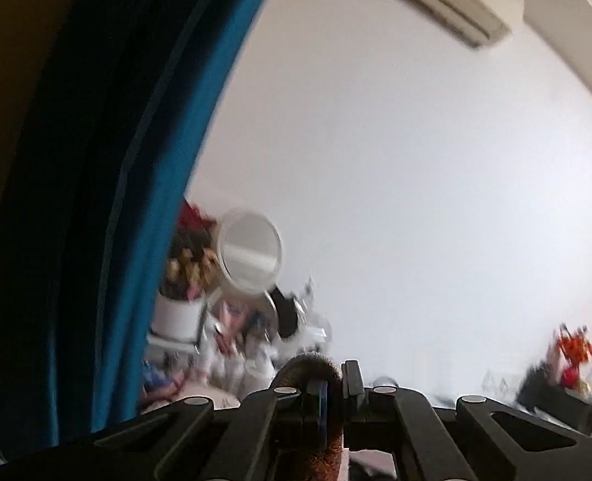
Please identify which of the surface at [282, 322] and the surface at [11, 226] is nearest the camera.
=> The surface at [11, 226].
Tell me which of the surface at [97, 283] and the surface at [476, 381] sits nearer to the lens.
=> The surface at [97, 283].
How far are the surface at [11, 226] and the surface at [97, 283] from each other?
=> ~10.9 centimeters.
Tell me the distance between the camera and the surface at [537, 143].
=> ~136.1 centimeters.
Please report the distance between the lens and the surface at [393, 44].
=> ~109.8 centimeters.
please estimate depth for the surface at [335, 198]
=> ~111.1 centimeters.
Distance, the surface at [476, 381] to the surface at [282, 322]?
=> ~90.9 centimeters.
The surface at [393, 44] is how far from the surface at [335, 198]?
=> ~50.1 centimeters.
